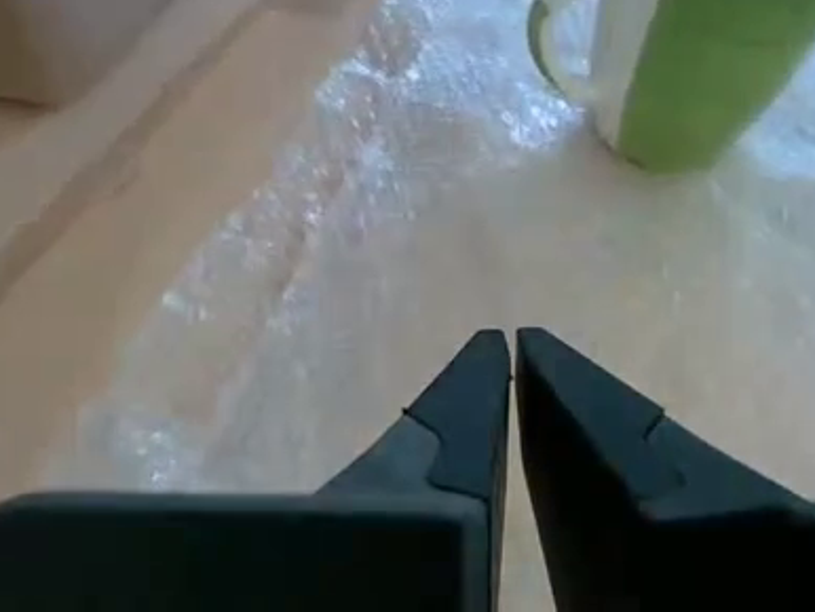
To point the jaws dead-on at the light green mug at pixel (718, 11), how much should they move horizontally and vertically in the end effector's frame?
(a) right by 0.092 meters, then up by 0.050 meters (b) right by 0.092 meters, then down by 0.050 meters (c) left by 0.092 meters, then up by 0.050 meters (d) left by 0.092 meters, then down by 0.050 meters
(a) right by 0.092 meters, then up by 0.050 meters
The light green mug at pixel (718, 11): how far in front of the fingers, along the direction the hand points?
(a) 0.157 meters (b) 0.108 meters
(a) 0.157 meters
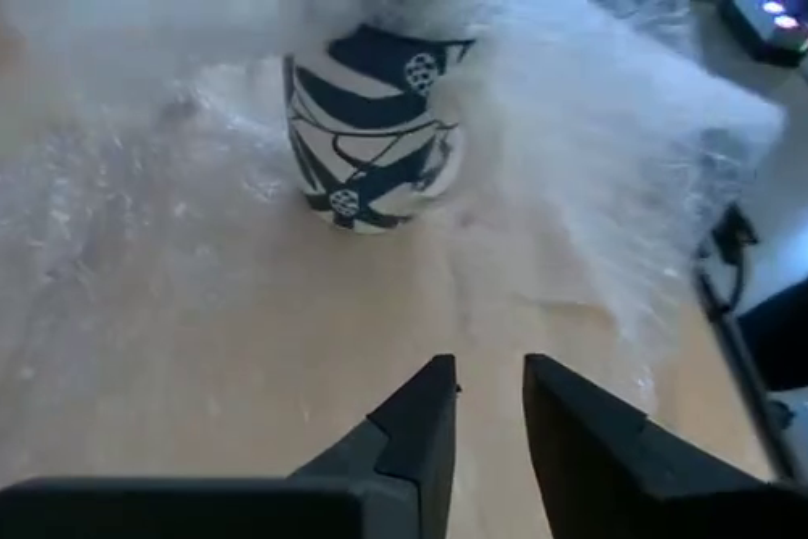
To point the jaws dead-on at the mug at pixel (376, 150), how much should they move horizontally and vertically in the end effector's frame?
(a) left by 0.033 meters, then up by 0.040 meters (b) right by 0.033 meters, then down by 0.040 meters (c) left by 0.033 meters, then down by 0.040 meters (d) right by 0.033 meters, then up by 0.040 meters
(a) left by 0.033 meters, then up by 0.040 meters
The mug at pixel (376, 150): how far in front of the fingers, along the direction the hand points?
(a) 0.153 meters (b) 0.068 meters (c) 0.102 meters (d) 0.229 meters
(c) 0.102 meters
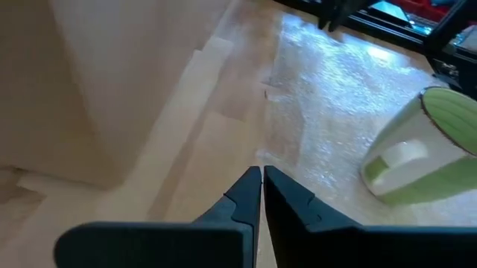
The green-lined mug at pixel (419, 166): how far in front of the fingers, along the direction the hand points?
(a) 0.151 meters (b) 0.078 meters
(b) 0.078 meters
